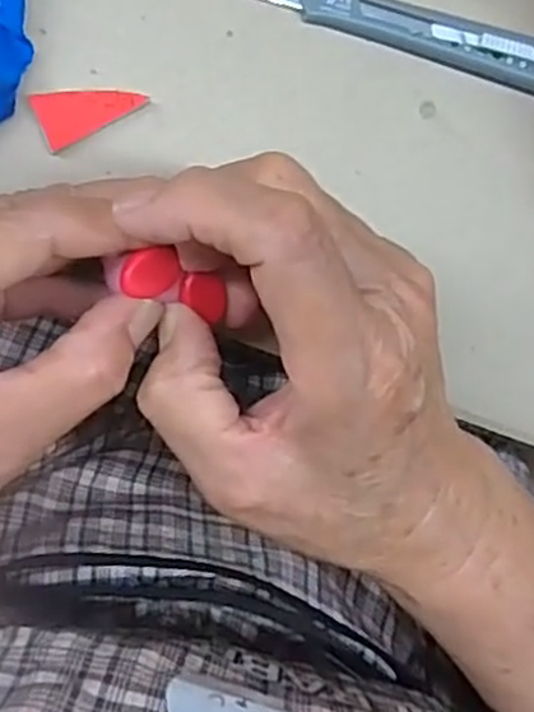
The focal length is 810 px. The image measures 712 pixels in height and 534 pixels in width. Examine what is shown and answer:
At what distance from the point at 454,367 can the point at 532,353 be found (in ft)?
0.096

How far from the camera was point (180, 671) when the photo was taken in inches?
8.78

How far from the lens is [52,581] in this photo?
0.289m

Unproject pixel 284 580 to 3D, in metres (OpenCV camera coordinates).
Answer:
(0.006, 0.081, 0.314)

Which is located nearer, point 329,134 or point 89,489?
point 329,134

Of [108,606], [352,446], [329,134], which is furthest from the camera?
[108,606]

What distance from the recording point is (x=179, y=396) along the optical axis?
0.210 meters

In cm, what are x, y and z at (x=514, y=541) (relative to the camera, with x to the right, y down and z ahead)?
(7.1, 5.3, 25.6)

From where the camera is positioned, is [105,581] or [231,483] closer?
[231,483]

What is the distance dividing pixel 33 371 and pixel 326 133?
13.0 centimetres

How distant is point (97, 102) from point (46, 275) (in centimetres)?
5.7

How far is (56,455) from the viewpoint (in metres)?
0.336

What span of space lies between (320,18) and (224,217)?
12.3cm

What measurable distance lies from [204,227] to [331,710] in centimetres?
13.1

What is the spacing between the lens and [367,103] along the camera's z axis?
0.271 meters

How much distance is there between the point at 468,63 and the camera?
272 millimetres

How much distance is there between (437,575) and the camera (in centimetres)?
24.4

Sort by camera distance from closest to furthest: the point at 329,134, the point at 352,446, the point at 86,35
1. the point at 352,446
2. the point at 86,35
3. the point at 329,134

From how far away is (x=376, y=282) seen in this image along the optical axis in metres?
0.196

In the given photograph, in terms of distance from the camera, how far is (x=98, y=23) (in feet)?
0.798

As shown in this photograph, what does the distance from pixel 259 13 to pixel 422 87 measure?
6.2cm

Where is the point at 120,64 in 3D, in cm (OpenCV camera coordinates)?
(-4.7, -9.4, 24.7)
